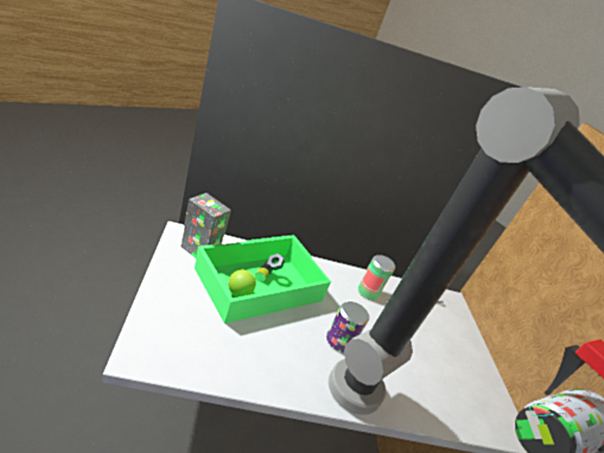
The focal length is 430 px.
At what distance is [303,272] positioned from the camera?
122.3 cm

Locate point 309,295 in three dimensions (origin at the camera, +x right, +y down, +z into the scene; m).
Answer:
(0.018, 0.183, 1.123)

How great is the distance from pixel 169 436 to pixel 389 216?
113.9cm

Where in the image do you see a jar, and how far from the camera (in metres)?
(566, 426), 0.600 metres

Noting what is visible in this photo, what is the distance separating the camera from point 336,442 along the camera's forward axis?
1644 millimetres

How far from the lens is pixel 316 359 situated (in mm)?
1000

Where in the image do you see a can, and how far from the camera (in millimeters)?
[375, 278], 1200 millimeters

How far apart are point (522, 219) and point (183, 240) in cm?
94.8

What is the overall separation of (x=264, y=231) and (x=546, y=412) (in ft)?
4.00

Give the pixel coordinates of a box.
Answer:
(204, 223)

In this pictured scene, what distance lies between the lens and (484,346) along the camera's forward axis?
1239mm

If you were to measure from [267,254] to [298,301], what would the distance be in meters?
0.19

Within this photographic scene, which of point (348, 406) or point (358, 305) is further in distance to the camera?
point (358, 305)

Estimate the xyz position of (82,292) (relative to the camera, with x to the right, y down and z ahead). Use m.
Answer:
(-0.974, 0.293, 1.839)

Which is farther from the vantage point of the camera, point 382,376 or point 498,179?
point 382,376

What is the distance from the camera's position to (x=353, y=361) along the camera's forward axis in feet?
2.88

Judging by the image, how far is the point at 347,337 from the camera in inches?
39.85

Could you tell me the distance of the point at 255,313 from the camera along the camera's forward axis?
1.04 meters

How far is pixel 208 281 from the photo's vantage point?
1.05 metres

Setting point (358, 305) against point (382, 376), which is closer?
point (382, 376)
